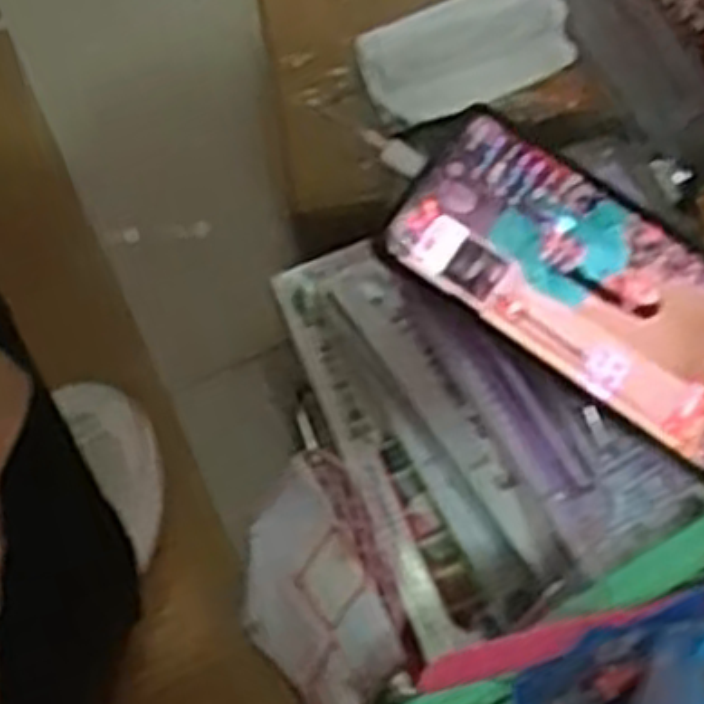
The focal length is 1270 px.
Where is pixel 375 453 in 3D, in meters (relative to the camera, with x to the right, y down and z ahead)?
(0.012, 0.051, 0.647)

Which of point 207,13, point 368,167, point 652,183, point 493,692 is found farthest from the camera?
point 207,13

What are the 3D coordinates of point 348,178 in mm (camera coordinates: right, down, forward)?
(-2, -93, 681)

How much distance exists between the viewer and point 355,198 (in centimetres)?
68.6

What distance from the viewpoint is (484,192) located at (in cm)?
49.4

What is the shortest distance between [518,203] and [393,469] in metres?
0.20

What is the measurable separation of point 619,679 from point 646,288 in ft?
0.48

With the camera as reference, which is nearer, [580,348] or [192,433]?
[580,348]

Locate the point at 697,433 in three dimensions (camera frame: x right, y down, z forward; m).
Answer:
(0.129, 0.030, 0.481)

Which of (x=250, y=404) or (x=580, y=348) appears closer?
(x=580, y=348)

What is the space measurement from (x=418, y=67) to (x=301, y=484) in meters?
0.24

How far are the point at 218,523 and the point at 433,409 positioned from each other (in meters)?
0.19

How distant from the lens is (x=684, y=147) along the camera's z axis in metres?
0.60

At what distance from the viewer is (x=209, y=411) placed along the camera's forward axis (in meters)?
0.74

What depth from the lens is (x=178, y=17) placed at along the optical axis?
81.8 centimetres

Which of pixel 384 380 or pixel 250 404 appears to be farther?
pixel 250 404

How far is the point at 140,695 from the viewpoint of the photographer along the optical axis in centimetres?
70.1

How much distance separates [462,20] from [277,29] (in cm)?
23.5

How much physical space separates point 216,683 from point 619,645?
1.001ft

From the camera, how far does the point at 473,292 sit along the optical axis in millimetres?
484

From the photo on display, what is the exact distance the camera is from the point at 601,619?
0.45 metres

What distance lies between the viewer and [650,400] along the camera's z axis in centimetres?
48.4

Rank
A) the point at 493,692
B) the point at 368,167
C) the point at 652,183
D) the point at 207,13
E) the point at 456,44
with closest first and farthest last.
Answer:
the point at 493,692 → the point at 456,44 → the point at 652,183 → the point at 368,167 → the point at 207,13
